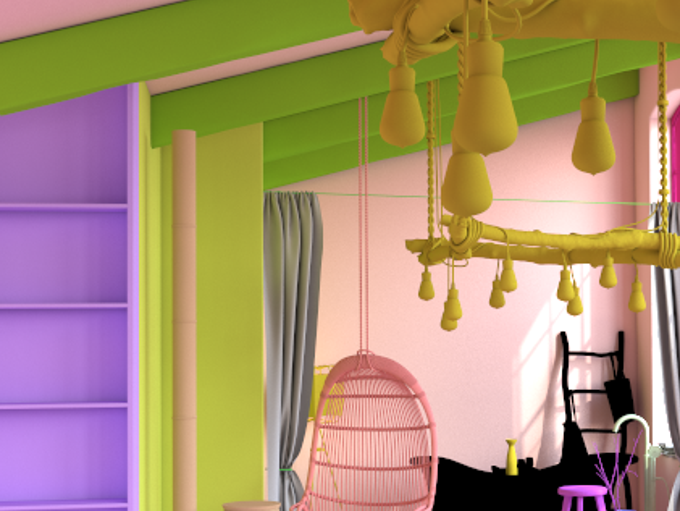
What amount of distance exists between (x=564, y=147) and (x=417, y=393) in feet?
14.9

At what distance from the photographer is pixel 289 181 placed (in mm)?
12336

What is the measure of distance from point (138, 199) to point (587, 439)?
6453mm

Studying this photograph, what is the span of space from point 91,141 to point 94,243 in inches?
19.6

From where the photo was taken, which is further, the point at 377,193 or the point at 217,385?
the point at 377,193

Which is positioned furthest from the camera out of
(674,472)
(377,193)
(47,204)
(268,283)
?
(377,193)

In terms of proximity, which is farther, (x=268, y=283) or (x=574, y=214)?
(x=574, y=214)

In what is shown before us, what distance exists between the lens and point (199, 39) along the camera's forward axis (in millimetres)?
6211

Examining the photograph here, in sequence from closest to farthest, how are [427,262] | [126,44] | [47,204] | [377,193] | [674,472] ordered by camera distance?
[126,44] → [47,204] → [427,262] → [674,472] → [377,193]

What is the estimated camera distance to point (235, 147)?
920 centimetres

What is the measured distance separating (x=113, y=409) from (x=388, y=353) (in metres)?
5.54

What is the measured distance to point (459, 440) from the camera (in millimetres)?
12446

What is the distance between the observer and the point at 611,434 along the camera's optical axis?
12.5 meters

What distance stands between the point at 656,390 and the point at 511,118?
405 inches

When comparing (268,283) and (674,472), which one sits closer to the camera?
(268,283)

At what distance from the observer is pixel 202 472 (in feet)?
29.8

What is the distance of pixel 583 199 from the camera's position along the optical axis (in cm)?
1264

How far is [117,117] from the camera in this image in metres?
7.20

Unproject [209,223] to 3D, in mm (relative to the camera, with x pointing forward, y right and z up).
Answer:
(9157, -812, 196)

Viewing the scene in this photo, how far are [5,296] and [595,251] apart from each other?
334 cm

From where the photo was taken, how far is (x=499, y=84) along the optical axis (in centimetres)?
222

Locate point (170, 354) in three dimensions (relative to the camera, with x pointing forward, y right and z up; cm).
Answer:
(910, -105, -62)

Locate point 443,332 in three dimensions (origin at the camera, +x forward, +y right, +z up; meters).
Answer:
(12.49, 0.90, -0.67)
